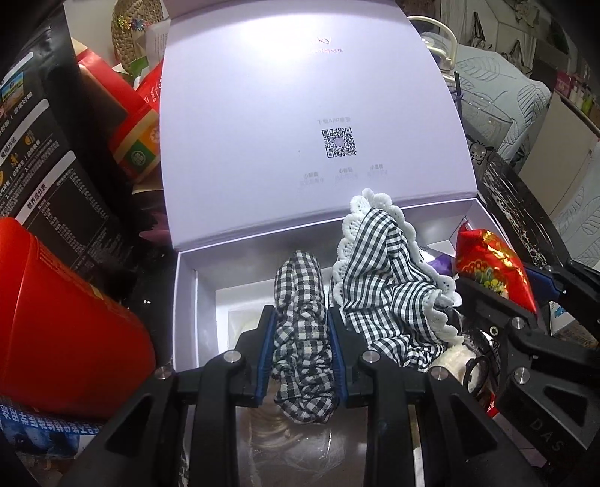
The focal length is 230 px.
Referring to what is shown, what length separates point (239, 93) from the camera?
0.115 m

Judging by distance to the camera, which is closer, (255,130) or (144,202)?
(255,130)

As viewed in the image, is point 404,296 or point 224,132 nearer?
point 404,296

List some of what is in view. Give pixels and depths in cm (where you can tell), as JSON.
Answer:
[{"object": "open lavender box", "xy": [195, 311], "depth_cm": 12.9}, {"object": "checked scrunchie", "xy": [302, 330], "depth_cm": 9.9}, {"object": "lace-edged checked cloth", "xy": [390, 285]}]

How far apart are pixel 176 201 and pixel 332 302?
0.108m

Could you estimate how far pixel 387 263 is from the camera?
0.107 meters

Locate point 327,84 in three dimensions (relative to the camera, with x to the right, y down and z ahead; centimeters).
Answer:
(1.9, -10.8, 11.8)

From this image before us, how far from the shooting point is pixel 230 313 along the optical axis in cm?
15.8

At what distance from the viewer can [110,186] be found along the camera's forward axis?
12.5cm

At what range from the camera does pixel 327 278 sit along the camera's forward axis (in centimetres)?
16.1

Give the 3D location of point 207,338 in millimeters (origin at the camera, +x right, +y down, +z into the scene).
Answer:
(-58, 55, 133)

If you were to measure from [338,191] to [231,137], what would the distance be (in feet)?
0.231

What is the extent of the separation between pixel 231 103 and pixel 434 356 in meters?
0.177

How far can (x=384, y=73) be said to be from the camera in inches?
4.64

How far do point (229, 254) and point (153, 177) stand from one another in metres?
0.088

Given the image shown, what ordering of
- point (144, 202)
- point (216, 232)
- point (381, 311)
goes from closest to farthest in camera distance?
1. point (381, 311)
2. point (216, 232)
3. point (144, 202)

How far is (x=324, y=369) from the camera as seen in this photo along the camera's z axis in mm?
92

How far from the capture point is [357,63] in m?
0.116
